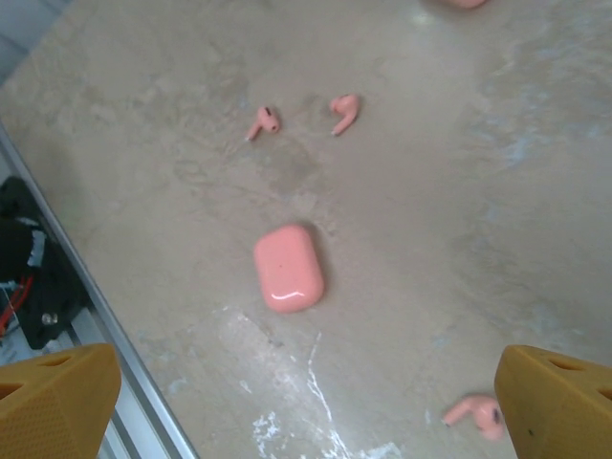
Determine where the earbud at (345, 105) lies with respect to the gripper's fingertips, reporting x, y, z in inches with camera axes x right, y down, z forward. (1.2, -5.0, 7.5)
